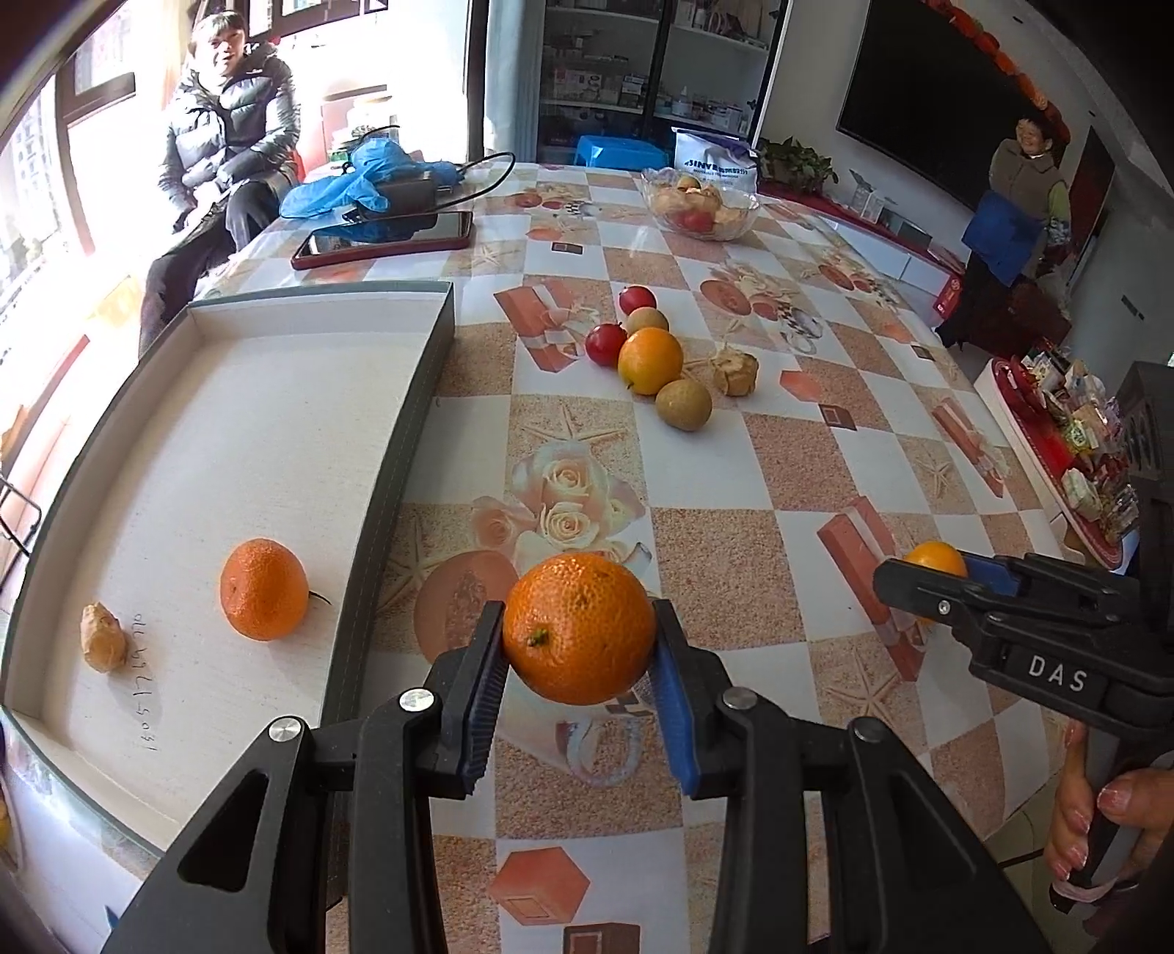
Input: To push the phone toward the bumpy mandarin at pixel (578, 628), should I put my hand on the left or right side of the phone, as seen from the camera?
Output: Left
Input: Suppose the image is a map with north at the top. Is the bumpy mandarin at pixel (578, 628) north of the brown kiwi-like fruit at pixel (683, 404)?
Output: No
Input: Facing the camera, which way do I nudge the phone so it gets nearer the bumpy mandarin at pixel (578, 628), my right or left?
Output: Left
